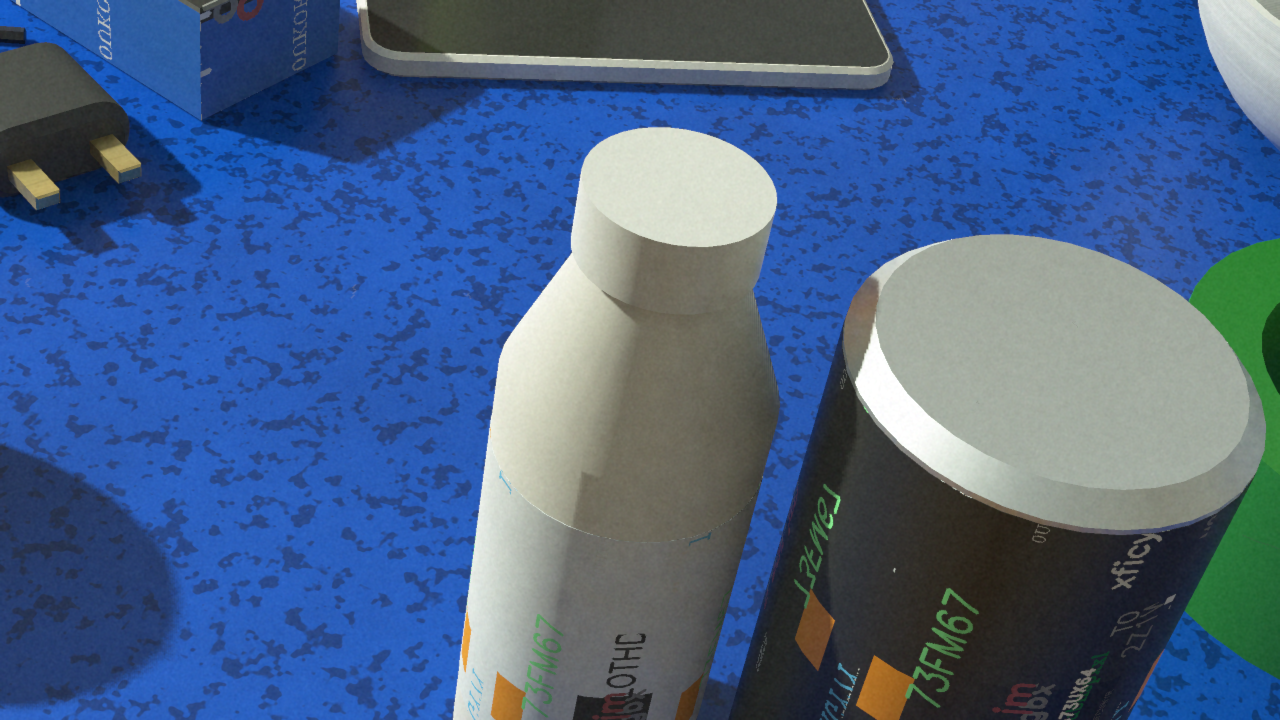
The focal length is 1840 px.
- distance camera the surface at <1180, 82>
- 0.590 m.
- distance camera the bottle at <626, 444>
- 0.285 m.
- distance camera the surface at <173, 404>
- 0.415 m.
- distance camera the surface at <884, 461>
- 0.269 m.
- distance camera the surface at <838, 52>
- 0.557 m.
